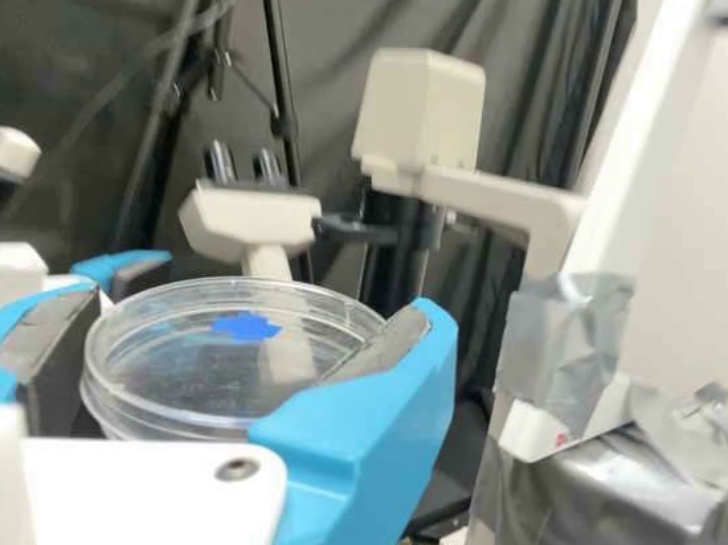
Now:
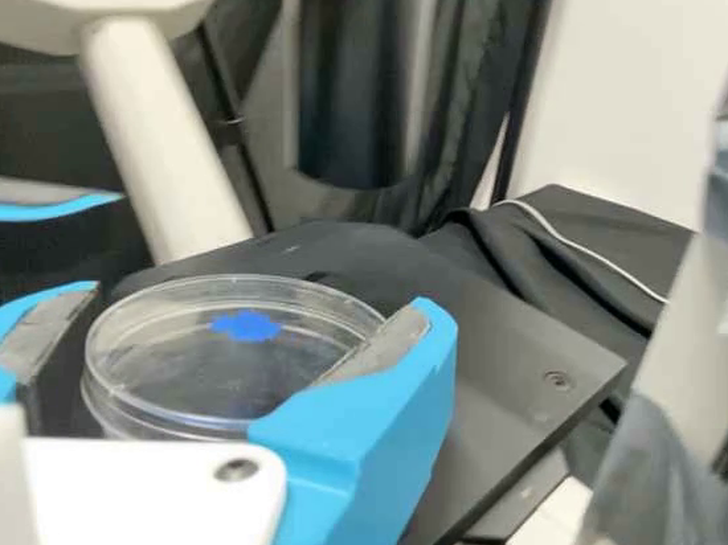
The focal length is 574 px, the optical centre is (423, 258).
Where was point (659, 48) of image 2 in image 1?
[641, 276]
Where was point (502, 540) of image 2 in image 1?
[438, 539]
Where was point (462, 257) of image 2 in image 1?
[472, 428]
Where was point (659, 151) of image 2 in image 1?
[647, 358]
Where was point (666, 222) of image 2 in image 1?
hidden
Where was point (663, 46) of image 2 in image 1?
[644, 276]
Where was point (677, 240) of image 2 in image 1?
hidden
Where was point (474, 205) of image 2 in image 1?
[494, 392]
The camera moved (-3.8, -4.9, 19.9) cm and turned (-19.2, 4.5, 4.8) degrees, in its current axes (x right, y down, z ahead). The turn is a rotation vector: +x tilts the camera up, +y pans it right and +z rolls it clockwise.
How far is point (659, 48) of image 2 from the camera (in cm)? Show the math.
Same point in image 1: (641, 276)
Lens distortion: small
Without the rotation = (641, 276) rotated by (19.2, -4.5, -4.8) degrees = (593, 63)
Disparity in x = 593 - 659 = -66 px
Pixels from centre = 593 - 423 = 170 px
Depth = (focal length * move right - pixels from centre * move ahead) / disparity = (574 * (-3.8) - 170 * 19.9) / (-66) = (-2181.2 - 3383) / (-66) = -5564.2 / (-66) = 84.3 cm
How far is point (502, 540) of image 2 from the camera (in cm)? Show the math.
Same point in image 1: (438, 539)
Lens distortion: small
Without the rotation = (438, 539) rotated by (19.2, -4.5, -4.8) degrees = (407, 327)
Disparity in y = 327 - 540 = -213 px
Pixels from centre = 327 - 258 = 69 px
Depth = (focal length * move down - pixels from centre * move ahead) / disparity = (574 * (-4.9) - 69 * 19.9) / (-213) = (-2812.6 - 1373.1) / (-213) = -4185.7 / (-213) = 19.7 cm
